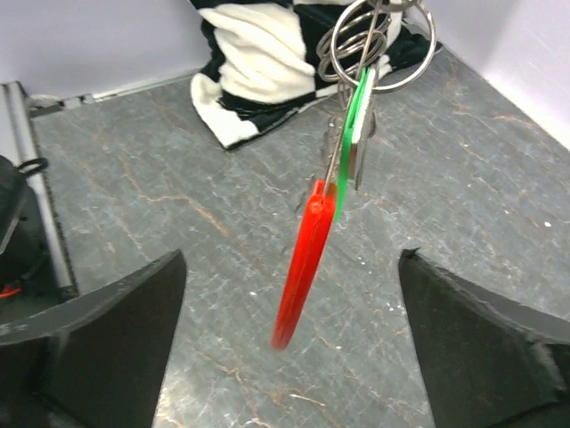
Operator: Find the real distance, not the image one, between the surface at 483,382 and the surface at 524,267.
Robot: 450 millimeters
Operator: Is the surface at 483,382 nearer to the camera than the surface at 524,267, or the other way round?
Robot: The surface at 483,382
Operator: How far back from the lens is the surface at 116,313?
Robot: 92 millimeters
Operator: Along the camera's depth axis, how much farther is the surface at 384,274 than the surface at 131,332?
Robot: 338 millimeters
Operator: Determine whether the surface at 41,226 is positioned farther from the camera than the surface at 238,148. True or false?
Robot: False
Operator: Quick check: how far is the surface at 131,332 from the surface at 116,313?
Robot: 11 millimeters
